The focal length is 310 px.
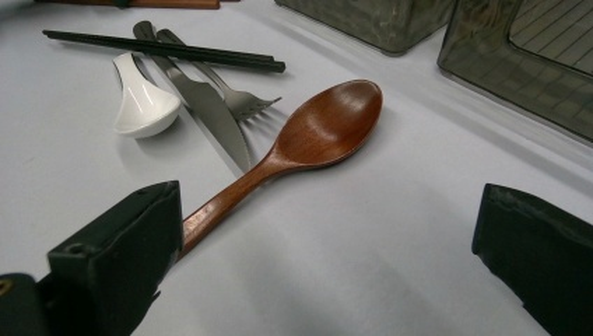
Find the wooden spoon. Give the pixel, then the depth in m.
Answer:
[329,122], 0.165 m

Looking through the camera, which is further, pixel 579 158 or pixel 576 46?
pixel 576 46

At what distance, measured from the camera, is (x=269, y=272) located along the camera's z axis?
132mm

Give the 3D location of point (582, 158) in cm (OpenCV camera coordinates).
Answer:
(13.9, -0.5, 14.6)

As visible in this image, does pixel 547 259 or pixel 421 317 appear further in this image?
pixel 421 317

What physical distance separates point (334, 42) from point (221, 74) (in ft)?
0.295

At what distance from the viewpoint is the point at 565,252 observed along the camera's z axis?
0.205ft

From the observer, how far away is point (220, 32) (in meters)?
0.266

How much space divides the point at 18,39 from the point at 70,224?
275 millimetres

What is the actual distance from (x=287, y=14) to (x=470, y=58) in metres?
0.162

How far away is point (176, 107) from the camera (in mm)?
181

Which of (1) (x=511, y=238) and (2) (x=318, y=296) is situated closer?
(1) (x=511, y=238)

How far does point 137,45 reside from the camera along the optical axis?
0.247m

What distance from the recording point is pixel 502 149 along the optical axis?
0.156m

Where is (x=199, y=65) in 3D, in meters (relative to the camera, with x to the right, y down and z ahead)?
(-0.074, -0.079, 0.232)

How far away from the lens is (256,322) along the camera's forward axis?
0.120 m

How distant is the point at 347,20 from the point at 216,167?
0.148 m

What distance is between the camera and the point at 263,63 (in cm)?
21.1
